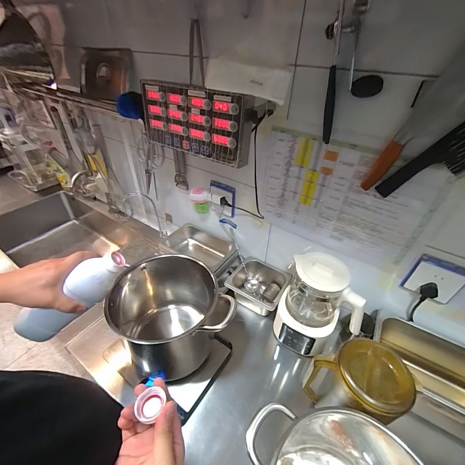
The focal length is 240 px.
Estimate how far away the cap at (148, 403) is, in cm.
31.2
